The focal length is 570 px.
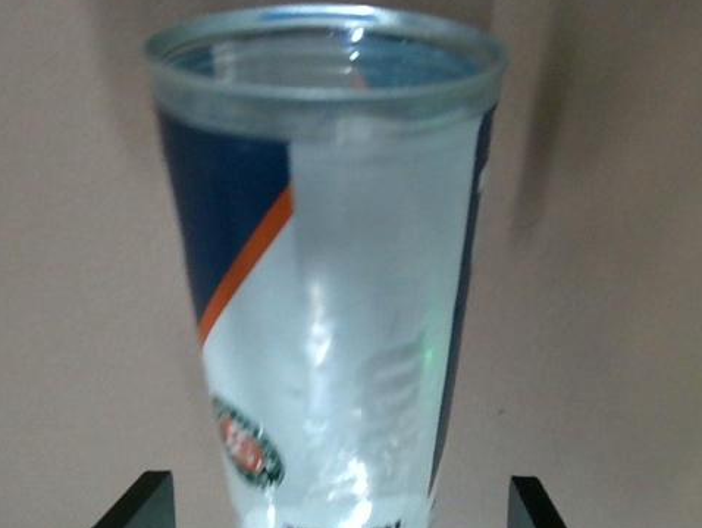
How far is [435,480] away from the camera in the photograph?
0.168 metres

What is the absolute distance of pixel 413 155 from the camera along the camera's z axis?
0.321 feet

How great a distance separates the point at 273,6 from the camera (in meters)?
0.153

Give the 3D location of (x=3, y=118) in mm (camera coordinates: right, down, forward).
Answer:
(-98, -41, 167)

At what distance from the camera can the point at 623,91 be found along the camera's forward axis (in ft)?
0.543

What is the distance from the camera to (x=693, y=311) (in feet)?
0.691

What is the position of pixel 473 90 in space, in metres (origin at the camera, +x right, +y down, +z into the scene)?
(0.033, -0.046, 0.154)

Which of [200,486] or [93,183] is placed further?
[200,486]

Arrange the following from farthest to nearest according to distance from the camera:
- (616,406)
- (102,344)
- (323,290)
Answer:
(616,406) > (102,344) > (323,290)

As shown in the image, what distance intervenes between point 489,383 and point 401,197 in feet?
0.488

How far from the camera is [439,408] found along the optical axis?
14.6 centimetres

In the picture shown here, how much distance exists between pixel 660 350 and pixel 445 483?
0.114m

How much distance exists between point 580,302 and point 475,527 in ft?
0.483

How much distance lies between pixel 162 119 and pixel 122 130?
69mm

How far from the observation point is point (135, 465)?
0.827 ft

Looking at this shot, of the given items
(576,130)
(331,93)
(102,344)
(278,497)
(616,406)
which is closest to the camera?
(331,93)

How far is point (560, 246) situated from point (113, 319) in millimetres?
160

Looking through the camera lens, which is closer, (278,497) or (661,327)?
(278,497)

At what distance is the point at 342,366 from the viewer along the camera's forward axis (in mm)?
122

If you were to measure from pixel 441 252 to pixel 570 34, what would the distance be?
0.283 ft

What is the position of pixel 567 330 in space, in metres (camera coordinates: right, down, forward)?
(0.084, 0.026, 0.215)

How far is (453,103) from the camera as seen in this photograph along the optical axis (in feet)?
0.317
